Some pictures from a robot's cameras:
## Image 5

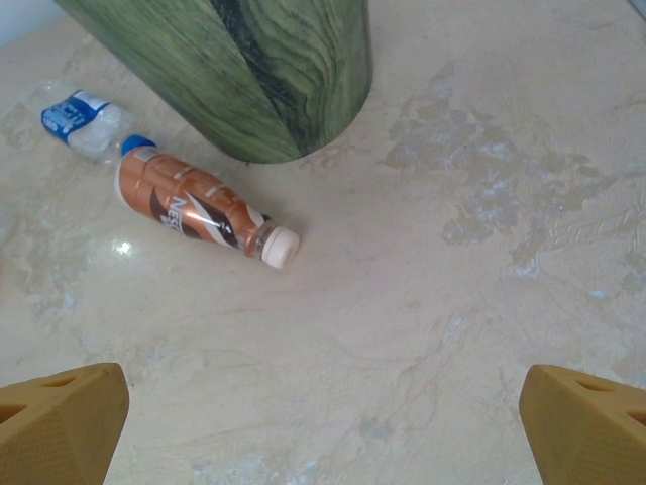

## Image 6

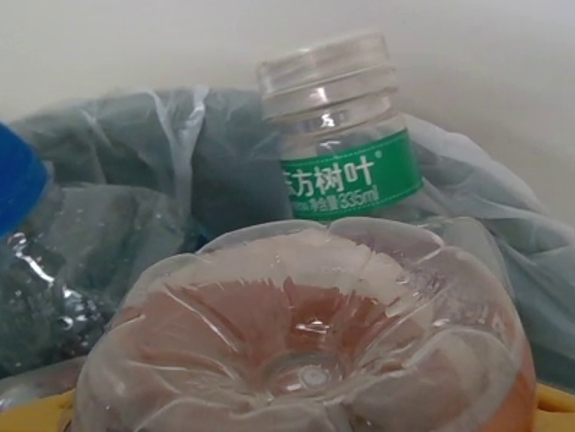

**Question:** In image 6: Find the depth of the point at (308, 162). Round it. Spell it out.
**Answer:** Sixteen centimetres

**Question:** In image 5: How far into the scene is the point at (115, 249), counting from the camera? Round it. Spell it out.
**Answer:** Thirty-nine centimetres

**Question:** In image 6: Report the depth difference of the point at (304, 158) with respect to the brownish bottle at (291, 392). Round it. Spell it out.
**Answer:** Ten centimetres

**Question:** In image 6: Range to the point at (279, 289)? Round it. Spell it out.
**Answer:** Eight centimetres

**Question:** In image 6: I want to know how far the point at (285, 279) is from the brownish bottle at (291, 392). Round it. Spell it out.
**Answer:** Two centimetres

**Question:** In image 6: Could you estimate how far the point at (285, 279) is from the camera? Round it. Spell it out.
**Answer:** Eight centimetres

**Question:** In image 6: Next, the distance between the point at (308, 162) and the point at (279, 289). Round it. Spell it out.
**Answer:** Nine centimetres

